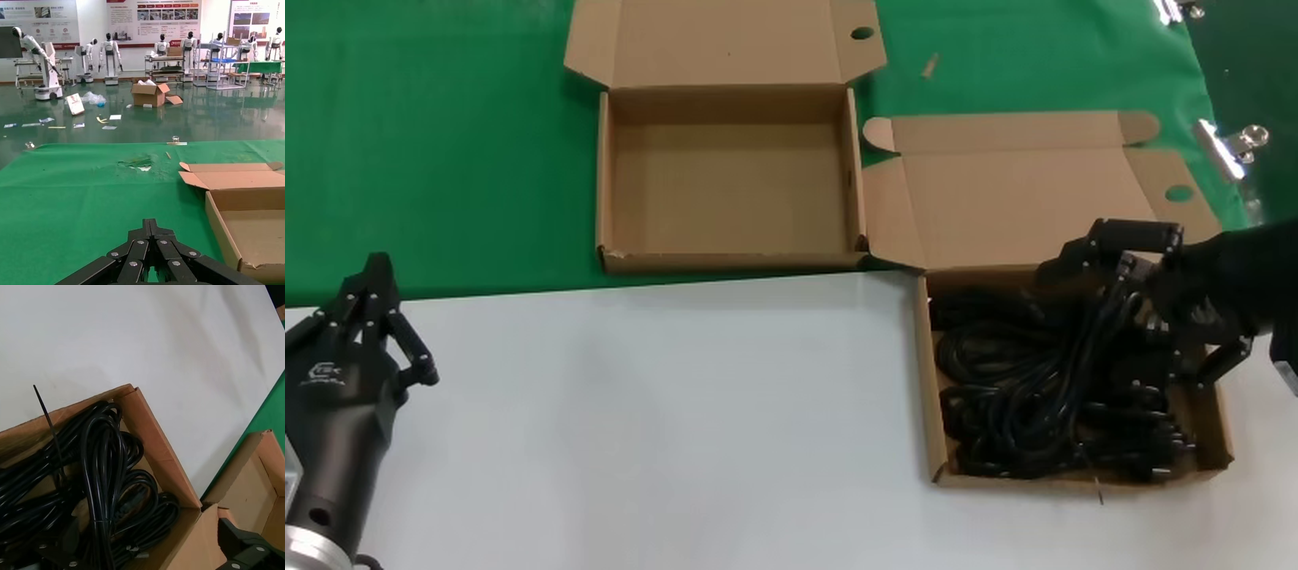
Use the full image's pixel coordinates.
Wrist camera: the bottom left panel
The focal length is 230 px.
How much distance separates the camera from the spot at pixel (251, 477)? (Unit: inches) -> 19.9 inches
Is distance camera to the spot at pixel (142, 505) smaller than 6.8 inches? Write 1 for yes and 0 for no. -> 0
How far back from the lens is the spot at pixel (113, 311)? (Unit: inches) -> 13.5 inches
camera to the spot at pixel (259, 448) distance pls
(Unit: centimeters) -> 52.7 centimeters
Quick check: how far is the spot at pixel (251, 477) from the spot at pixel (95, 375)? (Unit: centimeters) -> 39.9 centimeters
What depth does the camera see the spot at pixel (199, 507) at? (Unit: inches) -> 12.0 inches
